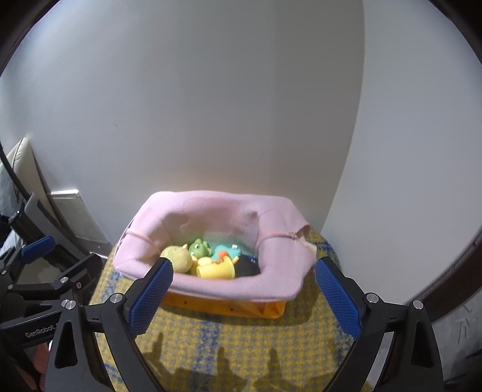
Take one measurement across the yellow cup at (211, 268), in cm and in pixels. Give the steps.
True size ≈ 5.7 cm
Endpoints: (196, 269), (234, 267)
Size in pixels = √((234 − 196)² + (269 − 267)²) = 38 px
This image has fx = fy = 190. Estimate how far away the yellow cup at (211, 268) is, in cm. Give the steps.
Depth = focal length × true size / size in pixels = 190 × 5.7 / 38 = 28.5 cm
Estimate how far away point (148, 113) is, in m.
0.329
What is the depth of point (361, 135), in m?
0.314
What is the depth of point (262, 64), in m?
0.282
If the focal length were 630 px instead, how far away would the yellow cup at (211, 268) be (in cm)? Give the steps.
Depth = focal length × true size / size in pixels = 630 × 5.7 / 38 = 94.5 cm
